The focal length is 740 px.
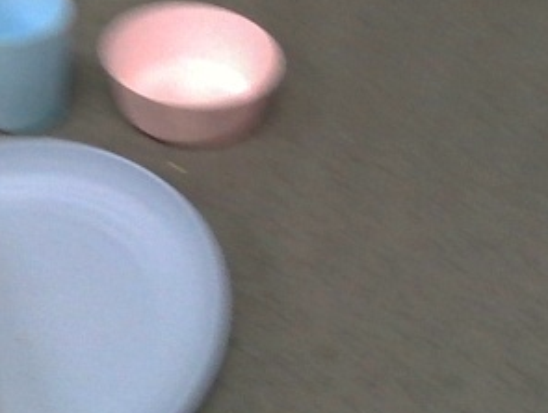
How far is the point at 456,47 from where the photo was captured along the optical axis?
25.02 inches

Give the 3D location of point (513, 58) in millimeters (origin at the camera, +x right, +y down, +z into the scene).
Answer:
(199, -124, 631)

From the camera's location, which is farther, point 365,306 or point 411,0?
point 411,0

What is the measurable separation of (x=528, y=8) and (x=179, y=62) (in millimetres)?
350

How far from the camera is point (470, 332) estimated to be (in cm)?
42.4

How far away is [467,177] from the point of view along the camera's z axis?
515mm

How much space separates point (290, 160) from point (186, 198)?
81 millimetres

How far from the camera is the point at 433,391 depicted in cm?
39.3

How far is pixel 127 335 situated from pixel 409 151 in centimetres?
24.6

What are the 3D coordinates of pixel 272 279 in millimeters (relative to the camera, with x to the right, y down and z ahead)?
(-2, 41, 429)

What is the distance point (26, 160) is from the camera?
440 millimetres

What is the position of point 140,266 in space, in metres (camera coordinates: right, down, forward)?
(-0.075, 0.034, 0.414)

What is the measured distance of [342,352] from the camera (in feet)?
1.318

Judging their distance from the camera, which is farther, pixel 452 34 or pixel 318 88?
pixel 452 34

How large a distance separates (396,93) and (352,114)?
4.9cm

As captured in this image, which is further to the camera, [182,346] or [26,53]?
[26,53]

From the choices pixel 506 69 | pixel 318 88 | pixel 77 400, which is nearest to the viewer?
pixel 77 400

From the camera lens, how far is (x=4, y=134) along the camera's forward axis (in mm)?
487

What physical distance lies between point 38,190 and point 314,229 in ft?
0.561

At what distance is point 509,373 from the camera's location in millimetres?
407

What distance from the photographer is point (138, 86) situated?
0.531m

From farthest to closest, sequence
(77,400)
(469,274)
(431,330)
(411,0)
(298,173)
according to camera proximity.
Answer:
(411,0), (298,173), (469,274), (431,330), (77,400)

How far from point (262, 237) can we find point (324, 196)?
5.6cm
